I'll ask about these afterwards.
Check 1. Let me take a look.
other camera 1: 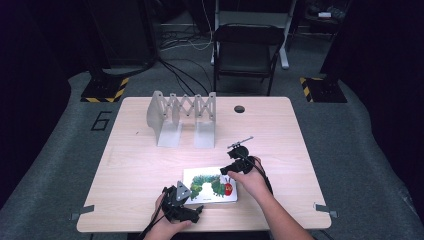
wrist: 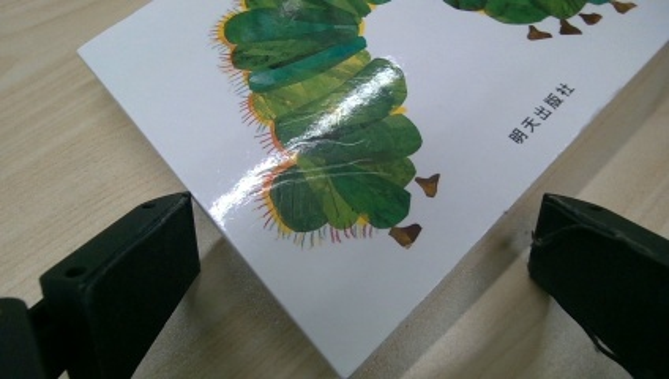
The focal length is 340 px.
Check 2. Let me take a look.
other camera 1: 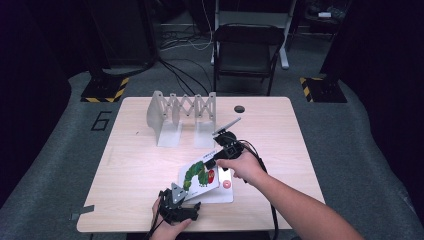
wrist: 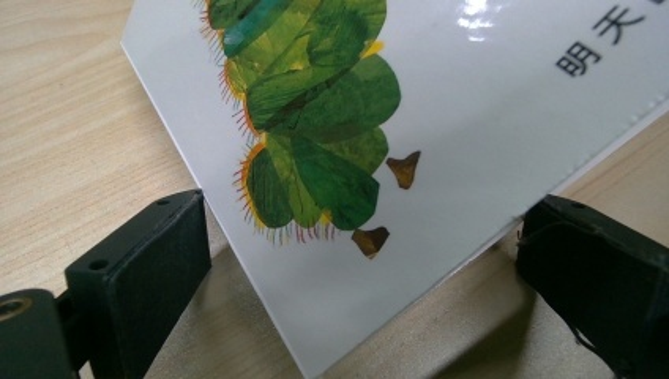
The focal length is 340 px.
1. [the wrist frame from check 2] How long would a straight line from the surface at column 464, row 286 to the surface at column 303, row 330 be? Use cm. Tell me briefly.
Roughly 4.9 cm.
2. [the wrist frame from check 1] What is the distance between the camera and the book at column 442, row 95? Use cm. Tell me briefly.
Depth: 9.0 cm.
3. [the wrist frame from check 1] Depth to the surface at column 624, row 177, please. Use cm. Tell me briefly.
Roughly 10.7 cm.
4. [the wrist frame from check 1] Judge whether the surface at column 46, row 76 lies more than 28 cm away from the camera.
No
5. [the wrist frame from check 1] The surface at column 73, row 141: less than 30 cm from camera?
Yes
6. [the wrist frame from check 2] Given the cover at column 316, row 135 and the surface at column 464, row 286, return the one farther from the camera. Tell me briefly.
That would be the surface at column 464, row 286.
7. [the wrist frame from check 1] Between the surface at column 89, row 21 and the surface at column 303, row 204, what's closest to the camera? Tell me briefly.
The surface at column 303, row 204 is the nearer one.
